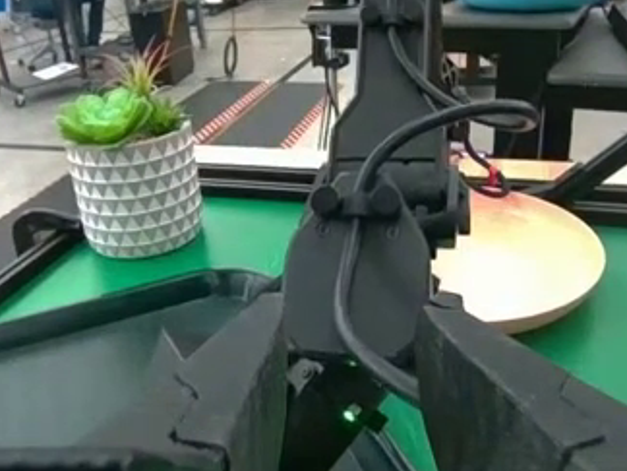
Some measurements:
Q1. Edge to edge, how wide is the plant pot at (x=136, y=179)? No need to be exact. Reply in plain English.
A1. The real-world width of the plant pot at (x=136, y=179) is close to 0.13 metres.

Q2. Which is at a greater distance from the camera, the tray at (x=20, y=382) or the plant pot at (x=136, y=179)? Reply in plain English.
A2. When the tray at (x=20, y=382) and the plant pot at (x=136, y=179) are compared by camera distance, the farther is the plant pot.

